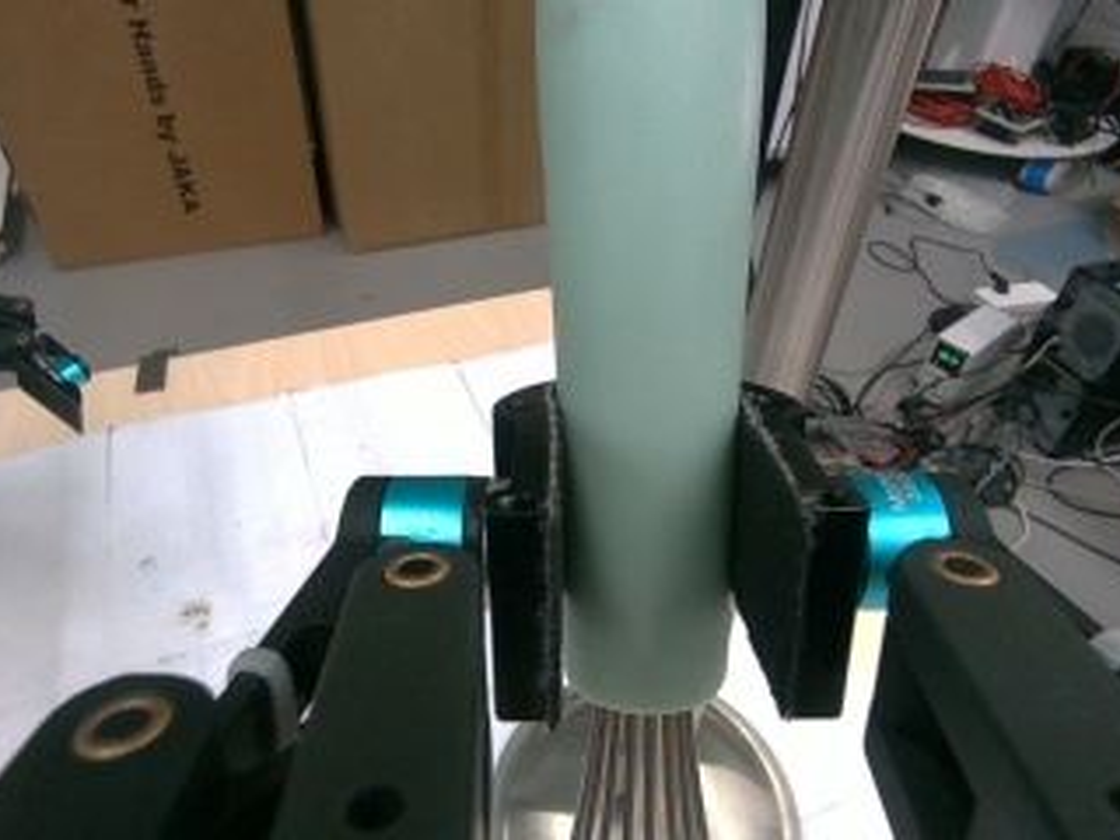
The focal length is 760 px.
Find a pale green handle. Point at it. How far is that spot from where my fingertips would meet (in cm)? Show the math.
Where the fingertips would meet: at (623, 464), depth ≈ 11.2 cm
Pale green handle: at (649, 61), depth ≈ 7.8 cm
Forward = object depth - fingertip depth = 7.8 - 11.2 = -3.4 cm
Right of the fingertips ≈ 0.0 cm
Down from the fingertips ≈ -4.3 cm
Distance = √(forward² + right² + down²) = √((-3.4)² + 0.0² + (-4.3)²) = 5.5 cm
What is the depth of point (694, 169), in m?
0.083
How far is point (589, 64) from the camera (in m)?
0.080
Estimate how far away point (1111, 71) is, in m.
2.395
